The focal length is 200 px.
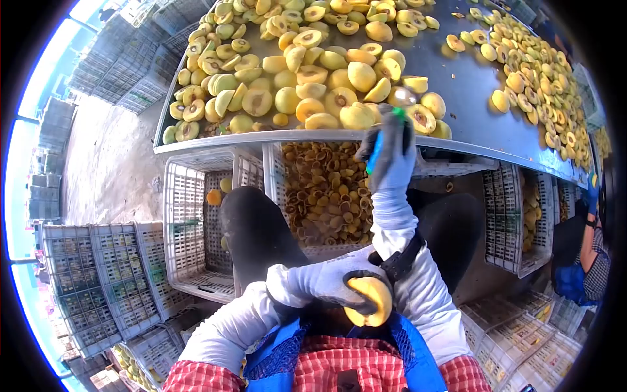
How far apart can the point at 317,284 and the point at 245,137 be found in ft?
1.069

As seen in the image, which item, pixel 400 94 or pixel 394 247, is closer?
pixel 400 94

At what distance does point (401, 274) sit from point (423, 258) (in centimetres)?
4.1

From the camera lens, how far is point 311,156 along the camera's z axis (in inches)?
26.43

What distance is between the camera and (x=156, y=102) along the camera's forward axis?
40.59 inches

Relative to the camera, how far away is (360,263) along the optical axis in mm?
262

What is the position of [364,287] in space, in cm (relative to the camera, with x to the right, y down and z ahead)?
(6.5, 10.4, 22.5)

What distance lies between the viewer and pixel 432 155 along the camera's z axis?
66.0 cm

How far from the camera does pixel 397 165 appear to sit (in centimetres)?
23.4

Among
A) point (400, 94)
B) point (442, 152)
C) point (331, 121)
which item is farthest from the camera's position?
point (442, 152)

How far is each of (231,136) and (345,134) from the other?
0.248 m

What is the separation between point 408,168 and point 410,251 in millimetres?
113

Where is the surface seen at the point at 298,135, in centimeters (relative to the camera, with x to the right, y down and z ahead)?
(-2.5, -12.8, 36.7)

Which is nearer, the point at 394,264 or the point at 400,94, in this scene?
the point at 400,94

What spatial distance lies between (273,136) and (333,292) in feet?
1.001

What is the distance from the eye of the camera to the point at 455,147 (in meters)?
0.319

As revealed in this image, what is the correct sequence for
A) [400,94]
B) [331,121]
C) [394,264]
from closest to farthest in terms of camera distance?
[400,94] → [394,264] → [331,121]

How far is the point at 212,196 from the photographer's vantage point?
2.834 ft

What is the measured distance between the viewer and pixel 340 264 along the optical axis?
0.267 m

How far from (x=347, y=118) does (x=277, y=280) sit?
1.026 ft

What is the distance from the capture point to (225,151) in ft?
1.969

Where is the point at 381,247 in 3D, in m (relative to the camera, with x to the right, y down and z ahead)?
(0.099, 0.063, 0.266)
